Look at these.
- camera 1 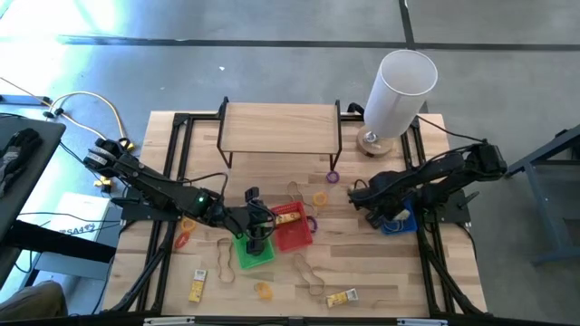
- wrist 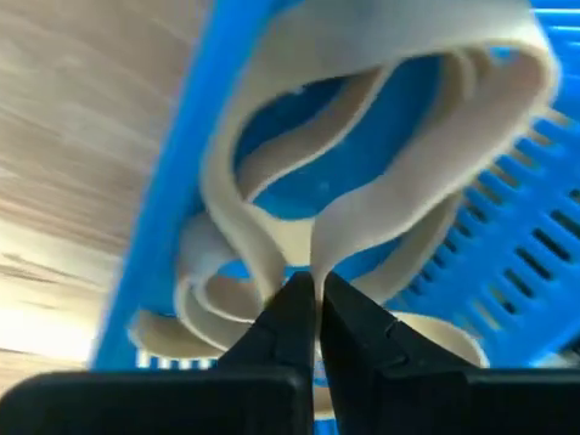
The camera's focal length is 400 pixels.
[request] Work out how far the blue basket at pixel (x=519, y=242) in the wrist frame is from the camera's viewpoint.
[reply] 0.119 metres
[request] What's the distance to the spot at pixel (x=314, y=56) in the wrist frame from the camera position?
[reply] 0.091 metres
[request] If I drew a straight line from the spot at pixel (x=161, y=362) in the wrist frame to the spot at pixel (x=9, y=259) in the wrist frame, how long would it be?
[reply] 0.058 metres
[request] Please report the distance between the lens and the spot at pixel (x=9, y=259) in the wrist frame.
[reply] 0.116 metres
